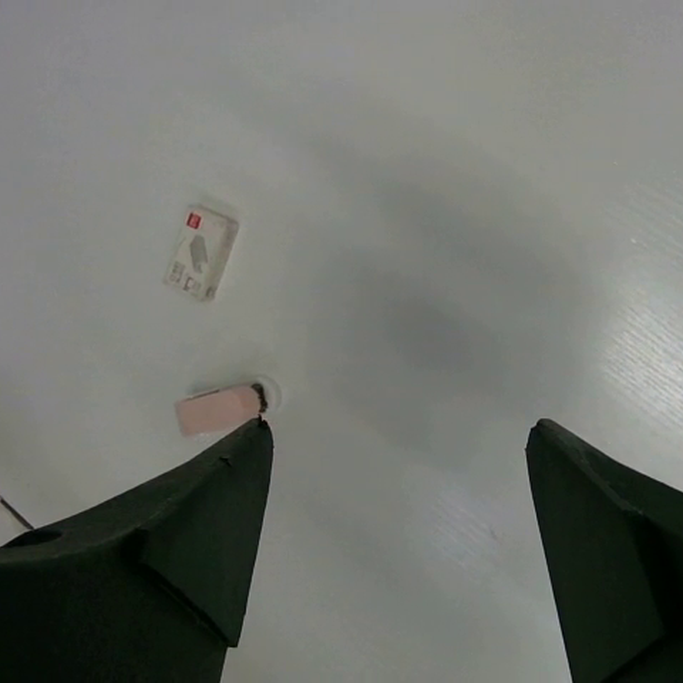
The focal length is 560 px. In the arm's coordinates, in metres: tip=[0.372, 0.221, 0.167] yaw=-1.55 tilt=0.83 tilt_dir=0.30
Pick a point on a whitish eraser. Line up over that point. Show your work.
Whitish eraser: at (201, 253)
Where the gripper would land: (491, 365)
Gap right in the picture ≈ -0.180 m
Gap up in the picture ≈ 0.067 m
Picture right, in the arm's axes = (cos(yaw), sin(yaw)) = (cos(-1.55), sin(-1.55)) = (0.021, -1.000)
Picture up, in the arm's axes = (-sin(yaw), cos(yaw)) = (1.000, 0.021)
Move = gap right × picture right + gap up × picture up = -0.180 × (0.021, -1.000) + 0.067 × (1.000, 0.021) = (0.063, 0.181) m
Goal = tip + move = (0.372, 0.221) + (0.063, 0.181) = (0.435, 0.402) m
Distance to move = √(0.063² + 0.181²) = 0.192 m
Lined up before the move (within 0.02 m)? 0.192 ≥ 0.02, so no
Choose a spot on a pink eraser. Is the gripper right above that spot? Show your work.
Pink eraser: at (218, 409)
Where the gripper would land: (491, 365)
Gap right in the picture ≈ -0.157 m
Gap up in the picture ≈ -0.028 m
Picture right, in the arm's axes = (cos(yaw), sin(yaw)) = (cos(-1.55), sin(-1.55)) = (0.021, -1.000)
Picture up, in the arm's axes = (-sin(yaw), cos(yaw)) = (1.000, 0.021)
Move = gap right × picture right + gap up × picture up = -0.157 × (0.021, -1.000) + (-0.028) × (1.000, 0.021) = (-0.031, 0.156) m
Goal = tip + move = (0.372, 0.221) + (-0.031, 0.156) = (0.341, 0.377) m
Distance to move = √((-0.031)² + 0.156²) = 0.159 m
Lined up (within 0.02 m)? 0.159 ≥ 0.02, so no
